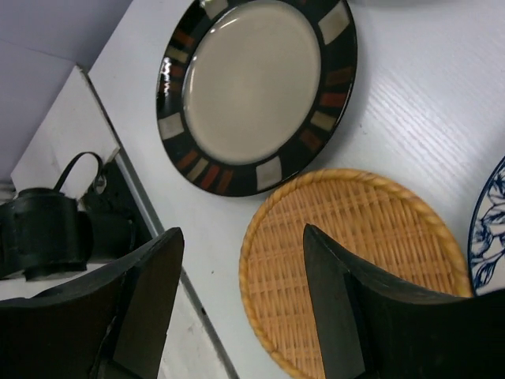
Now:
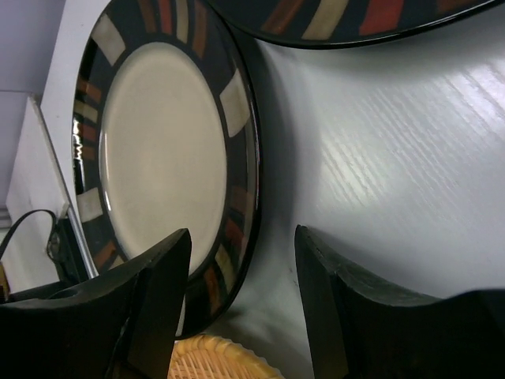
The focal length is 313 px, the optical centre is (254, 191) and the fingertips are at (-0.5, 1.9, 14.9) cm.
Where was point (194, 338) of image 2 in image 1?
[292, 180]
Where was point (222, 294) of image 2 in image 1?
[322, 136]
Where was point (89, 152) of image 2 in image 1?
[174, 86]
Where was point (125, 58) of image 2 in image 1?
[225, 13]
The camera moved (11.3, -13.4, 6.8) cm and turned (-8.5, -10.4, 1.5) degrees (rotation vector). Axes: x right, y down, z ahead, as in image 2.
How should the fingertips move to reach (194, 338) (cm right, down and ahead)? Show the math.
Match in image 1: (292, 180)
Lens distortion: small
Without the rotation = (292, 180) rotated by (8.5, 10.4, -1.5) degrees = (352, 130)
Shift in y = 130 - 338 = -208 px
Pixels from centre = 130 - 191 = -61 px
Depth = (focal length × move down - pixels from centre × move ahead) / shift = (313 × (-13.4) - (-61) × 6.8) / (-208) = (-4194.2 - (-414.8)) / (-208) = -3779.4 / (-208) = 18.2 cm
Right of the camera = (x - centre x) × depth / focal length = (194 - 254) × 18.2 / 313 = -3.5 cm
Down from the camera = (y - centre y) × depth / focal length = (338 - 191) × 18.2 / 313 = 8.5 cm
From the fingertips = (right, down, depth) - fingertips = (-3.5, 8.5, 18.2) - (-0.5, 1.9, 14.9) = (-3.0, 6.6, 3.3) cm
Between the fingers? no
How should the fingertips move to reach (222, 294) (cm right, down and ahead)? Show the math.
Match in image 1: (322, 136)
Lens distortion: small
Without the rotation = (322, 136) rotated by (8.5, 10.4, -1.5) degrees = (387, 79)
Shift in y = 79 - 294 = -215 px
Pixels from centre = 79 - 191 = -112 px
Depth = (focal length × move down - pixels from centre × move ahead) / shift = (313 × (-13.4) - (-112) × 6.8) / (-215) = (-4194.2 - (-761.6)) / (-215) = -3432.6 / (-215) = 16.0 cm
Right of the camera = (x - centre x) × depth / focal length = (222 - 254) × 16.0 / 313 = -1.6 cm
Down from the camera = (y - centre y) × depth / focal length = (294 - 191) × 16.0 / 313 = 5.3 cm
From the fingertips = (right, down, depth) - fingertips = (-1.6, 5.3, 16.0) - (-0.5, 1.9, 14.9) = (-1.1, 3.4, 1.1) cm
Between the fingers? no
